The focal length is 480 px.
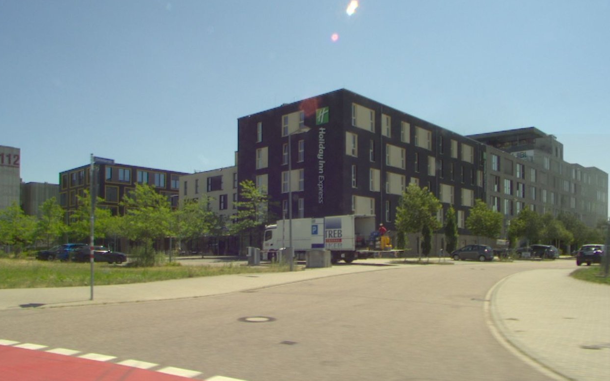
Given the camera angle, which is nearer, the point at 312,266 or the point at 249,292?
the point at 249,292

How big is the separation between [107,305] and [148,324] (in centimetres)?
352

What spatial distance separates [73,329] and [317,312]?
508 centimetres

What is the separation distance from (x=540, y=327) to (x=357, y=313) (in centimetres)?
357

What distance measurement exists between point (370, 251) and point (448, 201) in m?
36.3

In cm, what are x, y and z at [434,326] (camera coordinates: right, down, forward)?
(250, 253, 946)

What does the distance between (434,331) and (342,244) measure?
83.4ft

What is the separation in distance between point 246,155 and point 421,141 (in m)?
21.3

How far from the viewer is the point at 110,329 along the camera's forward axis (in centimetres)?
793

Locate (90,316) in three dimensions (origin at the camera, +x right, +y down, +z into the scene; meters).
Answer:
(-4.47, 2.50, 9.51)

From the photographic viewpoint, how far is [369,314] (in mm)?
10883

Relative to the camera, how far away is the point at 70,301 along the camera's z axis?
39.0 feet

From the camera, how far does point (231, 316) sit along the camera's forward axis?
9763mm

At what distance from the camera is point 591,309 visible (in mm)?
12306

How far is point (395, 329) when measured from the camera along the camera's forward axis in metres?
8.87

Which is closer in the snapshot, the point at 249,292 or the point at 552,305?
the point at 552,305

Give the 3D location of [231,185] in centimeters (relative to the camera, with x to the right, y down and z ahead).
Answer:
(-1135, -79, 7414)

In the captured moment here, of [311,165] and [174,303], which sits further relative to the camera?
[311,165]

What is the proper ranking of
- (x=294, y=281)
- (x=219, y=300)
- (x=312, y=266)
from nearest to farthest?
(x=219, y=300)
(x=294, y=281)
(x=312, y=266)

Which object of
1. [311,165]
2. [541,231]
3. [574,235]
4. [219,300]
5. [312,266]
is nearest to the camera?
[219,300]

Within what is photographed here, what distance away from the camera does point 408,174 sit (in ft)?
191

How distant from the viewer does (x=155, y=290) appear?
1540 centimetres

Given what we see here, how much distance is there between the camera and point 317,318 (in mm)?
9767
